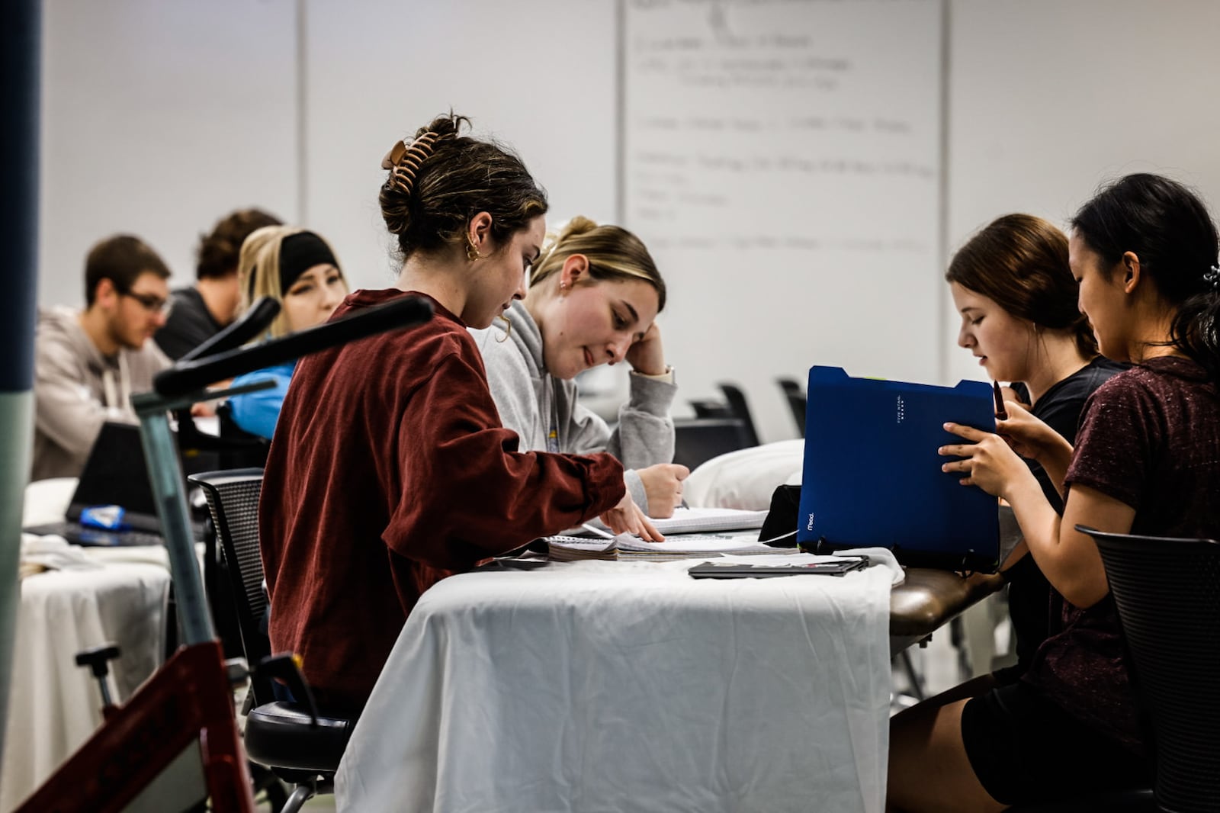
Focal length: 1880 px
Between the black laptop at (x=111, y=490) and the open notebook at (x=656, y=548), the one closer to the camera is the open notebook.
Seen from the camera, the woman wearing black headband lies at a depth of 4.36m.
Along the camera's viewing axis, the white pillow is 3.53m out.
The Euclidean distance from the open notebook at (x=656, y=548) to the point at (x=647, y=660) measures 0.39m.
